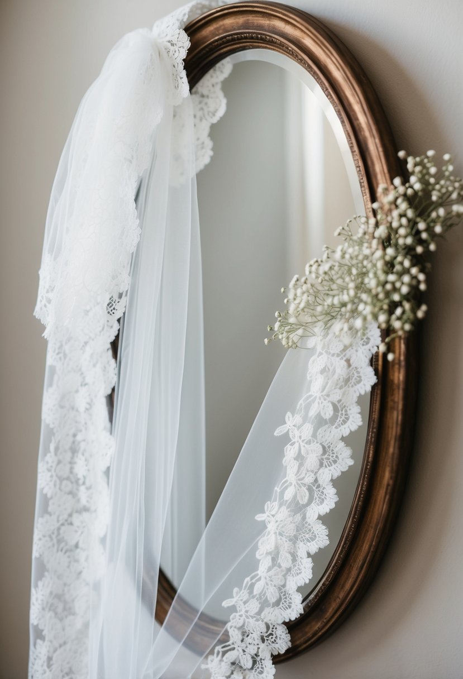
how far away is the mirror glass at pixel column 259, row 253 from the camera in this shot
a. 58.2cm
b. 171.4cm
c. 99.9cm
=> c
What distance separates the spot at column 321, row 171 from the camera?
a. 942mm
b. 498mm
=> a
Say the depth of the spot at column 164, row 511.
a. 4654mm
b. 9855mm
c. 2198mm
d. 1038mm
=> d
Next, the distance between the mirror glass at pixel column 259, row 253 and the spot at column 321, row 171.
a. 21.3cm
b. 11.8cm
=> b
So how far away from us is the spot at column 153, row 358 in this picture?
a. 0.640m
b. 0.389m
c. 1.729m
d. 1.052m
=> d
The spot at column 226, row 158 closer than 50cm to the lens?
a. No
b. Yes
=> a
